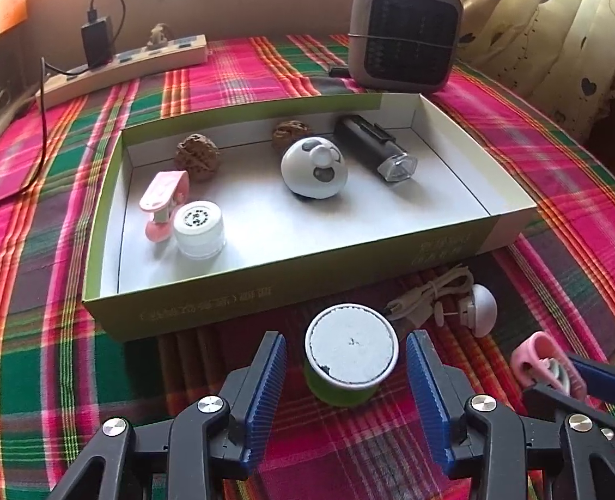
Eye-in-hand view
Prompt: Estimate the distance between the camera and the black flashlight. (Unit: millimeters) Digits only.
Response: 215

Prompt: what is distance between the power strip located at (127, 66) and the surface at (286, 269)
(Unit: millimeters) Digits only.
Response: 393

Prompt: Which has more distance from the camera: the surface at (481, 0) or the surface at (594, 326)?
Response: surface at (481, 0)

Prompt: Give the pixel coordinates of the small heater.
Response: (402, 41)

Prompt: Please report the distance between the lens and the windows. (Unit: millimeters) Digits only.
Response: Not in view.

